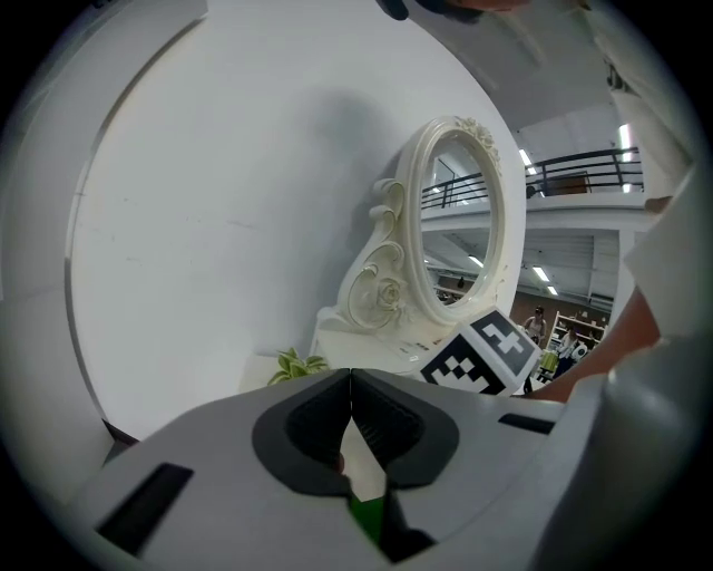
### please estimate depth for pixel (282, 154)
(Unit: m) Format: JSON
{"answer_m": 0.299}

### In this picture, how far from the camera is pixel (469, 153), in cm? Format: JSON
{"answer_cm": 43.0}

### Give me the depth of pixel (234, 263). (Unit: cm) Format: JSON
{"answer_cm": 31.1}

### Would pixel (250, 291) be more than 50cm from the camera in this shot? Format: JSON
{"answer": false}

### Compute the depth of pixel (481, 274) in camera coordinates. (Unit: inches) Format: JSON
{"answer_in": 21.5}

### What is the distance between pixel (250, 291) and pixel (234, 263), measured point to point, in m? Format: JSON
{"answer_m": 0.068}

